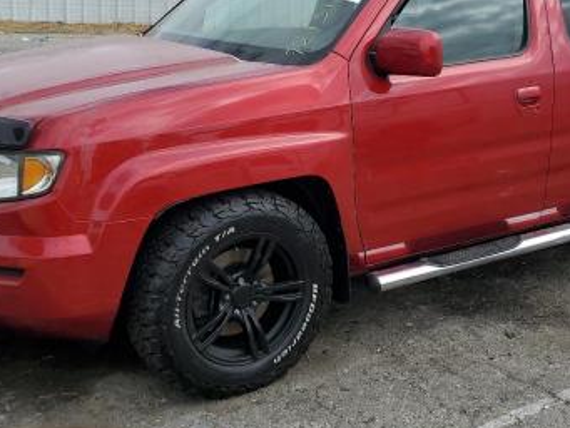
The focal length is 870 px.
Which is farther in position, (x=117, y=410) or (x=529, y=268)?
(x=529, y=268)

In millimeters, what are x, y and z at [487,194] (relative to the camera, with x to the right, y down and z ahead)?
(893, -84, 3804)

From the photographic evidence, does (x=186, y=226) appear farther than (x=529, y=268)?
No

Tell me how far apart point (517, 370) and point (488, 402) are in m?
0.32

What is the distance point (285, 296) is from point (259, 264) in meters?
0.16

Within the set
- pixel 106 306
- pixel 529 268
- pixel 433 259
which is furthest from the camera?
pixel 529 268

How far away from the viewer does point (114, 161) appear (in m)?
2.94

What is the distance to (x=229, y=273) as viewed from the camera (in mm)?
3306

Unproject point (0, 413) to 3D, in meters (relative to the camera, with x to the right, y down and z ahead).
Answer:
(-1.01, 0.71, 3.27)

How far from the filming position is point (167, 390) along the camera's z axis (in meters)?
3.43

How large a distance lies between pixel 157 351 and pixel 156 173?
2.16ft

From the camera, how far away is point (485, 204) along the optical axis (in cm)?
382

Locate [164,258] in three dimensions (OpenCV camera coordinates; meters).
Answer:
(-0.41, 0.15, 3.08)

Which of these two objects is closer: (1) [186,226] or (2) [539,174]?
(1) [186,226]

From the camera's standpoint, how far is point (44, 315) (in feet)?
9.80

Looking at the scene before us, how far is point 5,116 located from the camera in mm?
2961

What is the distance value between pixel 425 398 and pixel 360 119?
1099 millimetres

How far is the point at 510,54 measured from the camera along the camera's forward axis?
12.4 ft

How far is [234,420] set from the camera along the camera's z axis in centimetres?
323

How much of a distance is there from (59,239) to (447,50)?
1.76 metres

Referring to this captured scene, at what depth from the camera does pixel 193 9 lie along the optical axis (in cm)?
434

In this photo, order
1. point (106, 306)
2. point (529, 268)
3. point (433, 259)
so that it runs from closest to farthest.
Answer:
1. point (106, 306)
2. point (433, 259)
3. point (529, 268)

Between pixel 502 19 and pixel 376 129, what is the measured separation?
35.9 inches
